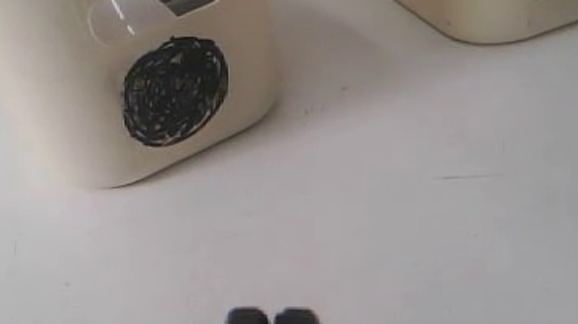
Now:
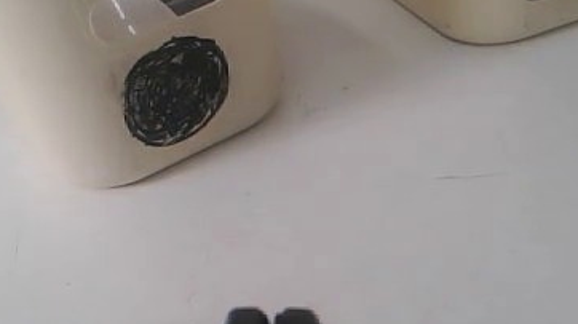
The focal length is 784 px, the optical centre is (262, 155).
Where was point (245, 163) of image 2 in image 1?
[244, 164]
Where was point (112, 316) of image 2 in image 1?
[111, 318]
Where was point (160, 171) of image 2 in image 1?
[159, 171]
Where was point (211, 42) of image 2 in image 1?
[210, 42]
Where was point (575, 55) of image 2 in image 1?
[576, 55]
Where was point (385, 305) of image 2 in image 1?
[385, 306]
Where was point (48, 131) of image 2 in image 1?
[47, 132]
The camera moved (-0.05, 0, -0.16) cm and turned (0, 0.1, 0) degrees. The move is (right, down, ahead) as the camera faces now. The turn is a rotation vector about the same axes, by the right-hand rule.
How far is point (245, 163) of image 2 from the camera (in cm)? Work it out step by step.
In image 1: (244, 164)
Lens distortion: small
With the camera's turn undone = (244, 164) rotated by (0, -0.1, 0) degrees = (243, 164)
Disparity in x = 243 - 245 = -2 px, too small to triangulate
Depth ≈ 46.2 cm
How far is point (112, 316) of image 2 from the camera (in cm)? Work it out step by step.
In image 1: (111, 318)
Lens distortion: small
With the camera's turn undone = (111, 318) rotated by (0, -0.1, 0) degrees = (110, 318)
Disparity in x = 110 - 112 = -2 px, too small to triangulate
Depth ≈ 37.4 cm
